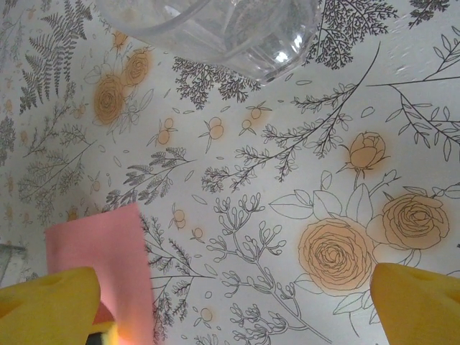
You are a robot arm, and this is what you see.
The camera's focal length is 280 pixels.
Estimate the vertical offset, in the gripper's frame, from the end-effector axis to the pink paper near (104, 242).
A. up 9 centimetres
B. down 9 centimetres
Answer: B.
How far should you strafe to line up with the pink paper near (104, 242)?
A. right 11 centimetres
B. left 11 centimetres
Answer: B.
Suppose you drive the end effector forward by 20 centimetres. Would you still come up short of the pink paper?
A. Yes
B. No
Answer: B.
